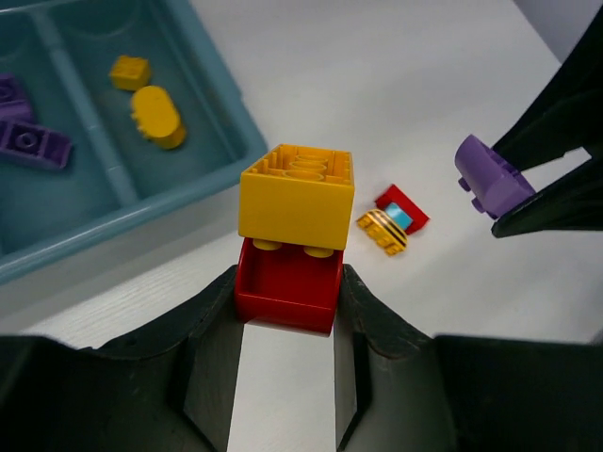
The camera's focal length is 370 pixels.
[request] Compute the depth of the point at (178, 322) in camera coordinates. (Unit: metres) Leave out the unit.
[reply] 0.088
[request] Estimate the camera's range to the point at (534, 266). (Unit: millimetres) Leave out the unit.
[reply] 498
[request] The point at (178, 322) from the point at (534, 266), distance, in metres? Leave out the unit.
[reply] 0.541
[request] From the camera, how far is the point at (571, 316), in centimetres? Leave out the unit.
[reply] 48.9
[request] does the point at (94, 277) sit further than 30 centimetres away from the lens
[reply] yes
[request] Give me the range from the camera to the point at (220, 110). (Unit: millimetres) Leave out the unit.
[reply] 368
